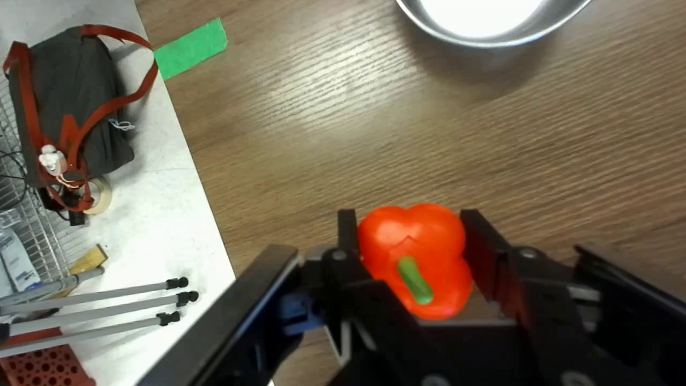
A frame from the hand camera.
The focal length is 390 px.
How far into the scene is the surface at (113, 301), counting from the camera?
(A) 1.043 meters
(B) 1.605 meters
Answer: (A) 1.043 meters
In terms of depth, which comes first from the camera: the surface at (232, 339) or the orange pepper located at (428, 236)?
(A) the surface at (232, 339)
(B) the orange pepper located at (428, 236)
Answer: (A) the surface at (232, 339)
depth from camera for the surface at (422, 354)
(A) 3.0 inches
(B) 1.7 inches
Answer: (A) 3.0 inches
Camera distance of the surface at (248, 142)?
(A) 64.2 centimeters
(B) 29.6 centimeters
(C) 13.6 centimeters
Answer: (B) 29.6 centimeters
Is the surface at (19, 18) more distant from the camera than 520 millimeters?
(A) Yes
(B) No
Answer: (A) Yes
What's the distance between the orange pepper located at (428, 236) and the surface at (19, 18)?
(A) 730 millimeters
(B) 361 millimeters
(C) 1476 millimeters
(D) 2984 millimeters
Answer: (C) 1476 millimeters
